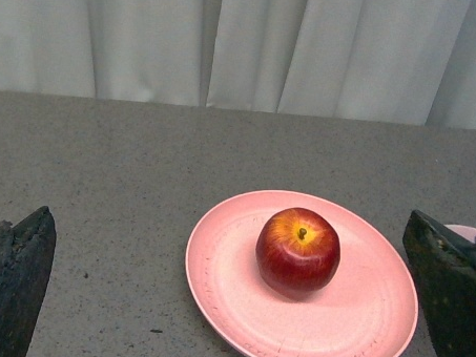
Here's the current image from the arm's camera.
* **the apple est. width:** 3 inches
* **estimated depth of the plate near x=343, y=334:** 15 inches
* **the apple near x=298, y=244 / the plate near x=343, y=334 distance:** 4 inches
